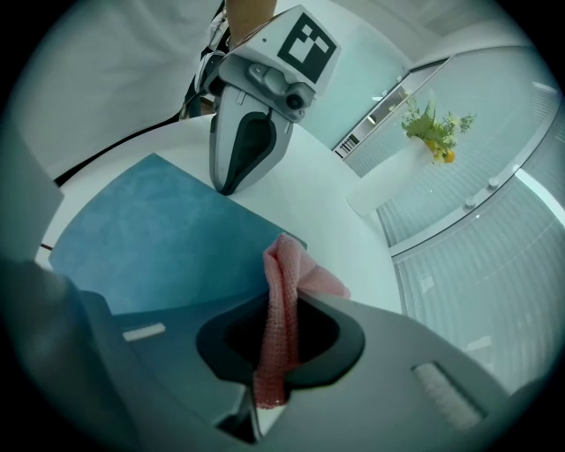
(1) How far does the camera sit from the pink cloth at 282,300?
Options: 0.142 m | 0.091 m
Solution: 0.091 m
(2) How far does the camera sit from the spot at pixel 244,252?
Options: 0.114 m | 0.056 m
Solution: 0.114 m
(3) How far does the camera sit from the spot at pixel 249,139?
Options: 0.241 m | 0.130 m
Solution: 0.130 m
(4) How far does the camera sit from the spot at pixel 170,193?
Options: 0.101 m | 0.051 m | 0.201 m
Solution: 0.101 m
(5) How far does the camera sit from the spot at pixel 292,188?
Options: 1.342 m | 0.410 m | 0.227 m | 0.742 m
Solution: 0.227 m
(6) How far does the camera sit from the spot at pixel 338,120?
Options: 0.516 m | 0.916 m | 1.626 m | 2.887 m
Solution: 1.626 m
